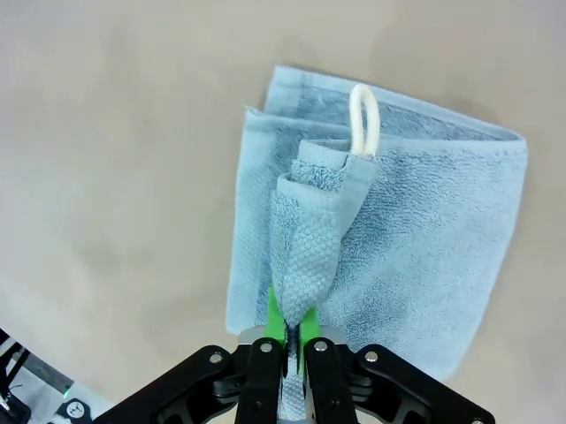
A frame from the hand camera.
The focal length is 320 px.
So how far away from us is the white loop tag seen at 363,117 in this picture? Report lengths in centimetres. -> ~15.0 centimetres.
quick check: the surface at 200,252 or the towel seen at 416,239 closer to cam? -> The towel seen at 416,239.
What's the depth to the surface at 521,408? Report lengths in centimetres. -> ~22.5 centimetres.
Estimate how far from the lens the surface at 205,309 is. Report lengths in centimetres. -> ~24.1 centimetres.
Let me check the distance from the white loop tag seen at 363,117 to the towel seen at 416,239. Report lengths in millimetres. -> ~75 millimetres.
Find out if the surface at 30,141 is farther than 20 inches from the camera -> No.
